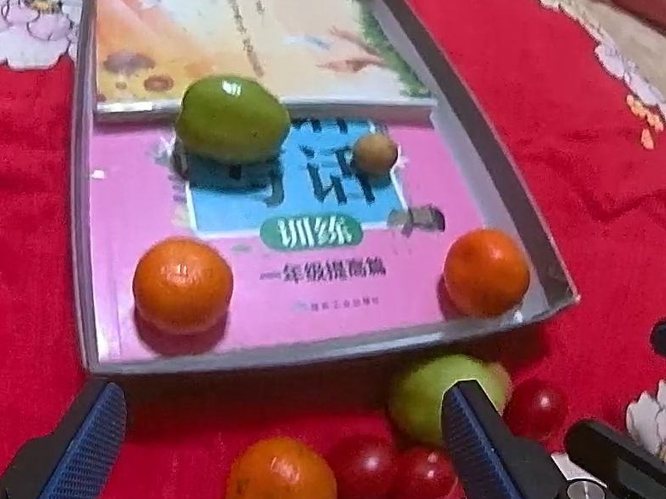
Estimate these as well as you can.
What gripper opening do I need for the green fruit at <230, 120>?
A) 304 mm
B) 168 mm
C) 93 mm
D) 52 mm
D) 52 mm
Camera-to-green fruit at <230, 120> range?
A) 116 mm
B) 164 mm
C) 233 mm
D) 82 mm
C) 233 mm
